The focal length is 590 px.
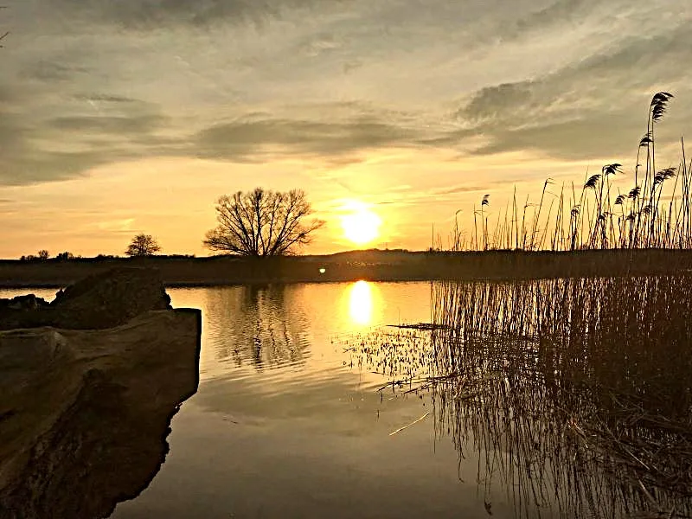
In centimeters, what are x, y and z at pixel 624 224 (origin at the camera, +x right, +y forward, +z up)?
(294, 622, 37)

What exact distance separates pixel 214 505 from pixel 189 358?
3.44 feet

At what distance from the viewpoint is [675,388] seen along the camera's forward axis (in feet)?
15.8

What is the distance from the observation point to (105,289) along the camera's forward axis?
5215mm

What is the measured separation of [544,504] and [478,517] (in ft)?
1.48

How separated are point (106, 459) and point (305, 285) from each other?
28.6m

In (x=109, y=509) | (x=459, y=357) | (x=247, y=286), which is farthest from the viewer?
(x=247, y=286)

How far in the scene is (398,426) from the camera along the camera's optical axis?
553 centimetres

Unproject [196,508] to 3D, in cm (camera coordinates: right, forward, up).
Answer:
(-96, 379, -160)

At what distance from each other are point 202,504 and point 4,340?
1.76m

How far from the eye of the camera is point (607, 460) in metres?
4.15

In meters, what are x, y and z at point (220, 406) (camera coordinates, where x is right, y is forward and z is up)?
(-1.37, 6.43, -1.60)

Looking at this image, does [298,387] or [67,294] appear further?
[298,387]

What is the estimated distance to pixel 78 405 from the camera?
128 inches

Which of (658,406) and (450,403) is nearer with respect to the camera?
(658,406)

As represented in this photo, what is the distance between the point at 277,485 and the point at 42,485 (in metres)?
1.61

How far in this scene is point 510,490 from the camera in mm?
3977

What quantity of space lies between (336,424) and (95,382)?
8.95ft

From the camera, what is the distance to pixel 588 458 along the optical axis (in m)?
4.33

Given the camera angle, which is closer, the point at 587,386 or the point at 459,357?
the point at 587,386

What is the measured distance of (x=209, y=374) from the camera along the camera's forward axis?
8.23 m

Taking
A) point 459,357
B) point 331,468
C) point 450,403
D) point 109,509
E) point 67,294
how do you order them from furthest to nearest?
point 459,357, point 450,403, point 67,294, point 331,468, point 109,509

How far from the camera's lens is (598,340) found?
5727 mm
